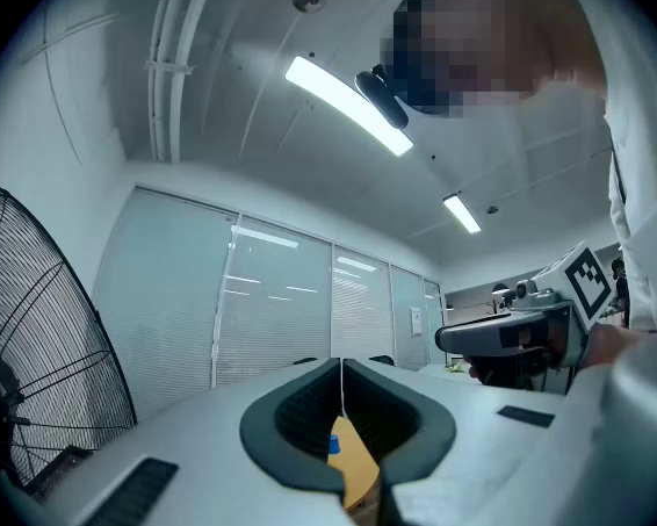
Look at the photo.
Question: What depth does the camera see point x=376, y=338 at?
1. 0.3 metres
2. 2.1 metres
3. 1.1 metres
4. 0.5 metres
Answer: 2. 2.1 metres

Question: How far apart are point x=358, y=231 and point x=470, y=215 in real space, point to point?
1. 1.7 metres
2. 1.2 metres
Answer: 1. 1.7 metres

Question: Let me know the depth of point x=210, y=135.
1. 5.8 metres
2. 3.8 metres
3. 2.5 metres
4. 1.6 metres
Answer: 4. 1.6 metres

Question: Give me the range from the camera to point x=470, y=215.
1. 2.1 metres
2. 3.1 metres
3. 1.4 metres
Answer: 1. 2.1 metres

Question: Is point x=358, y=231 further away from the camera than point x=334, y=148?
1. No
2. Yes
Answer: 2. Yes

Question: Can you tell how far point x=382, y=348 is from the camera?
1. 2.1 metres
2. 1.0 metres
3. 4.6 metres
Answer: 1. 2.1 metres

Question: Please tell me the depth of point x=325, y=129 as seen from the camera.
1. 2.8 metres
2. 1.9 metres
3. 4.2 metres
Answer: 2. 1.9 metres

